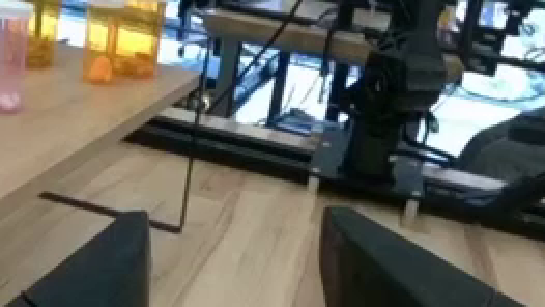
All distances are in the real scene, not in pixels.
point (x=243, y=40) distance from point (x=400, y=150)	51.3 inches
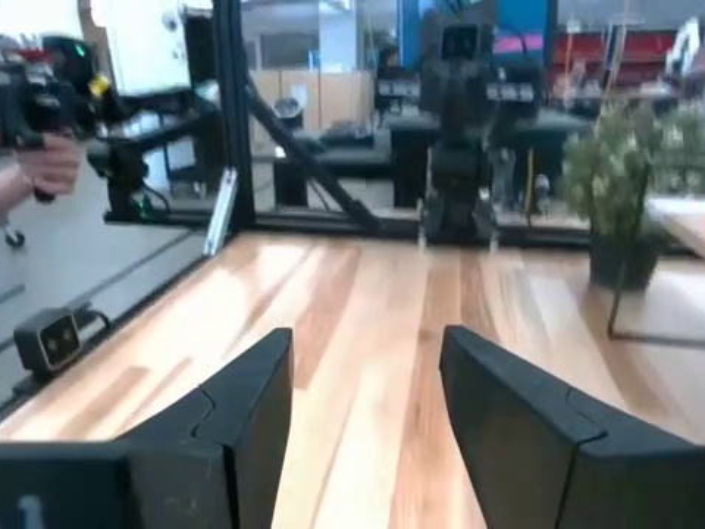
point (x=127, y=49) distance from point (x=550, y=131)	167.2 inches
